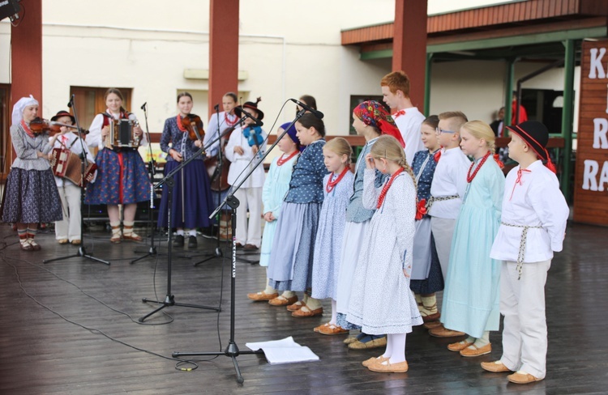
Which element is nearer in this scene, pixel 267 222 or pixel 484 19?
pixel 267 222

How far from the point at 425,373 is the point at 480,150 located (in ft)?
4.44

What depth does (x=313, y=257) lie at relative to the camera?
17.6ft

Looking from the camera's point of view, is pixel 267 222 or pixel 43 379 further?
pixel 267 222

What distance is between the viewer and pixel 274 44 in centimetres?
1422

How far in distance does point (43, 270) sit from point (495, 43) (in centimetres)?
845

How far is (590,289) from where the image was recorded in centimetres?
675

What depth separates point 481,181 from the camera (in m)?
4.70

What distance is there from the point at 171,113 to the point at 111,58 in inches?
52.6

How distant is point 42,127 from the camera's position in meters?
7.57

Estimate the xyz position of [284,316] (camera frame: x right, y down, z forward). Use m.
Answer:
(-0.14, 0.84, 5.56)

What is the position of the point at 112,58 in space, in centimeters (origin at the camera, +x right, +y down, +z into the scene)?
(-320, -232, 1314)

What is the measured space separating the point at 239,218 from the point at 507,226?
452 centimetres

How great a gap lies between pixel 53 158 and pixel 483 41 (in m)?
7.64

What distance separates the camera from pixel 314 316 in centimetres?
556

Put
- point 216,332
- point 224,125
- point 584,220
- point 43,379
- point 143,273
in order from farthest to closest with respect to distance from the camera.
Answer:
point 584,220, point 224,125, point 143,273, point 216,332, point 43,379

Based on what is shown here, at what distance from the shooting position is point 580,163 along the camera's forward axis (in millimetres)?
11062

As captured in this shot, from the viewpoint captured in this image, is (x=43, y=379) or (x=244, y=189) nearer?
(x=43, y=379)

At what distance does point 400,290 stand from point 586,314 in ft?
7.24

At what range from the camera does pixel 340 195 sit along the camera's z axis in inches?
202

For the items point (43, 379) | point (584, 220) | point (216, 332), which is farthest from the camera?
point (584, 220)

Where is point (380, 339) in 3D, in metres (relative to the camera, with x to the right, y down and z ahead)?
(0.47, 0.87, 4.81)

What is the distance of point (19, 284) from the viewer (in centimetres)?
633
